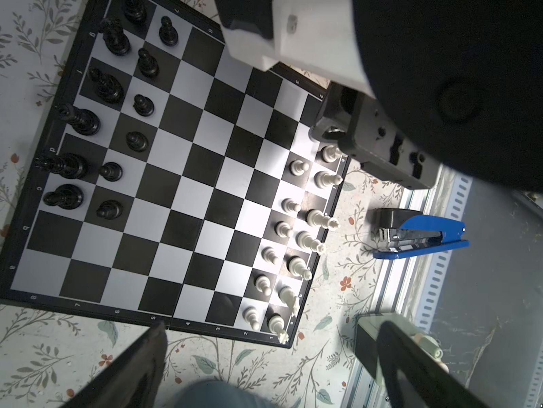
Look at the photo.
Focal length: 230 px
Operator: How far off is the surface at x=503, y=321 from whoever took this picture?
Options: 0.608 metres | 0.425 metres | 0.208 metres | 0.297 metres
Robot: 0.425 metres
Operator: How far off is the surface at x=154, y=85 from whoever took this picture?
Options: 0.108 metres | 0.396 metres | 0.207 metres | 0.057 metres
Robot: 0.207 metres
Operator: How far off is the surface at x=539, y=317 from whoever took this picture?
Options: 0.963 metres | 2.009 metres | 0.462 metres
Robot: 0.462 metres
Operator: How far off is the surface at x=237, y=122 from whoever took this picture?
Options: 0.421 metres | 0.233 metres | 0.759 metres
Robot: 0.233 metres
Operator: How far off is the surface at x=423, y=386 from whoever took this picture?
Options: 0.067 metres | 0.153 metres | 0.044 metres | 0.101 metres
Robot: 0.067 metres
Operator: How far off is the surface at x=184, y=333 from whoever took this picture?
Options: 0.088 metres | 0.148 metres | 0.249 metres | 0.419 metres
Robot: 0.249 metres
